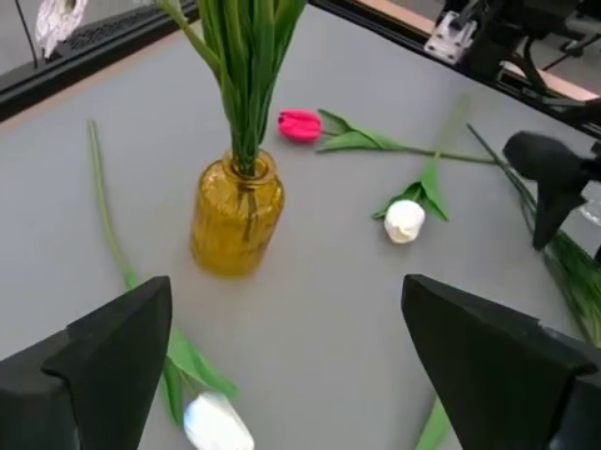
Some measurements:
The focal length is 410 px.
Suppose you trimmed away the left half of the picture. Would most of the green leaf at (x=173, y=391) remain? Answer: No.
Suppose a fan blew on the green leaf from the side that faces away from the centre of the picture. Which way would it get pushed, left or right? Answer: Right.
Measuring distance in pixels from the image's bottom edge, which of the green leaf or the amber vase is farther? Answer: The amber vase.
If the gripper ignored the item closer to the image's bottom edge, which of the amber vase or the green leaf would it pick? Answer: The amber vase.
